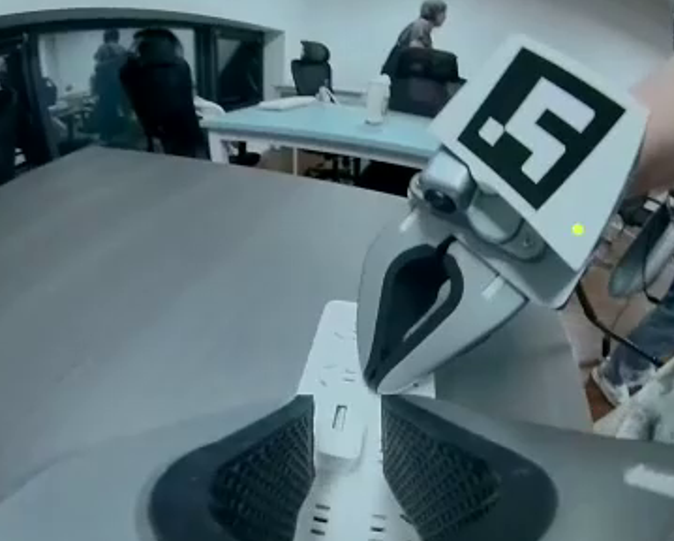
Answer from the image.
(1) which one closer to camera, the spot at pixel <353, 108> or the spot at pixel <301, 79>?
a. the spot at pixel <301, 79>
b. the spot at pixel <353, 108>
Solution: b.
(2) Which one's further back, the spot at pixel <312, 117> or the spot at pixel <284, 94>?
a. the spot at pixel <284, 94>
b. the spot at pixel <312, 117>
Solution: a.
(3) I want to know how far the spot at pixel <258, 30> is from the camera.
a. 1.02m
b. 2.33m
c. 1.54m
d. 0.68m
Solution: b.
